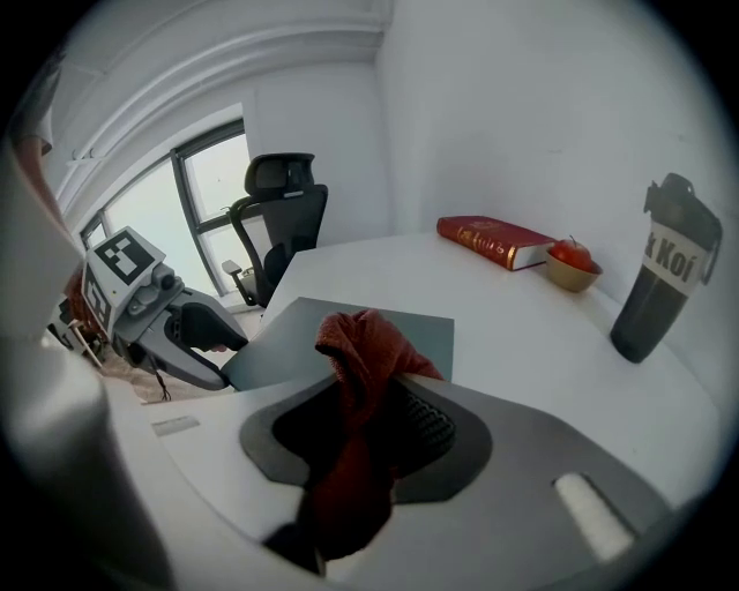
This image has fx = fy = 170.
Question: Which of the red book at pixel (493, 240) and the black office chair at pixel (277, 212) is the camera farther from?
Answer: The black office chair, it's more distant.

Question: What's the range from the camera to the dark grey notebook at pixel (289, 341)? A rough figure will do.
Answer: 18 cm from the camera.

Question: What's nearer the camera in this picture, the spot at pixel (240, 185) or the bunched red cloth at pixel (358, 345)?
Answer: The bunched red cloth at pixel (358, 345), by the look of it.

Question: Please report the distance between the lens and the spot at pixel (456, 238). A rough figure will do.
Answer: About 42 cm.

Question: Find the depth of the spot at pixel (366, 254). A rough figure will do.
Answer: The depth is 42 cm.

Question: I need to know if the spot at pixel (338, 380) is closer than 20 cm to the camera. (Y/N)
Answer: Y.

